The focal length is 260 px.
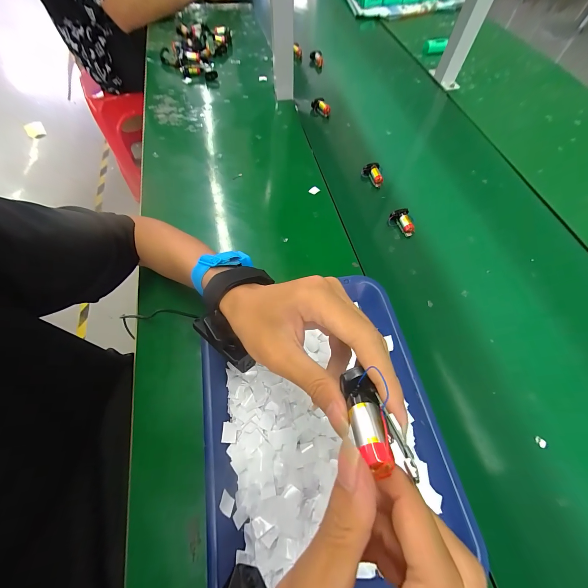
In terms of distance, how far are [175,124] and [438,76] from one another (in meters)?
0.69

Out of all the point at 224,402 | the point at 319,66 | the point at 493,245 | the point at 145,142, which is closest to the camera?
the point at 224,402

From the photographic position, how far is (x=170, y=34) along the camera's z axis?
0.73 m

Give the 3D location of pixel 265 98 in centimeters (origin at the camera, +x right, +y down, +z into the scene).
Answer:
(-7.2, -50.1, 66.1)

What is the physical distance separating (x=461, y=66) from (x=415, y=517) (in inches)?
37.26

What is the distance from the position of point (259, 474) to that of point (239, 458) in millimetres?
27

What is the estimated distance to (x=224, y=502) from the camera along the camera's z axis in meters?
0.25

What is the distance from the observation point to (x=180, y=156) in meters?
0.51

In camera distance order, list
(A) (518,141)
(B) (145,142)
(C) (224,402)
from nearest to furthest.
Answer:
1. (C) (224,402)
2. (B) (145,142)
3. (A) (518,141)

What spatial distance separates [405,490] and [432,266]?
1.328 feet

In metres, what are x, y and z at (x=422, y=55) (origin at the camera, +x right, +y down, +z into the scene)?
(0.372, -0.692, 0.746)

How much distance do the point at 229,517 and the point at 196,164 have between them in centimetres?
53.7

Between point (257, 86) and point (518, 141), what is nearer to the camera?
point (518, 141)

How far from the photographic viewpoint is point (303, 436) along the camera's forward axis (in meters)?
0.29

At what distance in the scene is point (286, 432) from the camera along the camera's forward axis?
291mm

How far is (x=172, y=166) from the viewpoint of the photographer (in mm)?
495

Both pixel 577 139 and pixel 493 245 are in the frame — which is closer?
pixel 493 245

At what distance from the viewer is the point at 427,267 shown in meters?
0.44

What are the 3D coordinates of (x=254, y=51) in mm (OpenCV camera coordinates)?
(-114, -702, 745)

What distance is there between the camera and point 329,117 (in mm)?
609

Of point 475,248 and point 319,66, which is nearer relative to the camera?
point 475,248

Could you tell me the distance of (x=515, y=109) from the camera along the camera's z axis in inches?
24.41

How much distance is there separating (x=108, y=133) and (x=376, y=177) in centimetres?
131.7
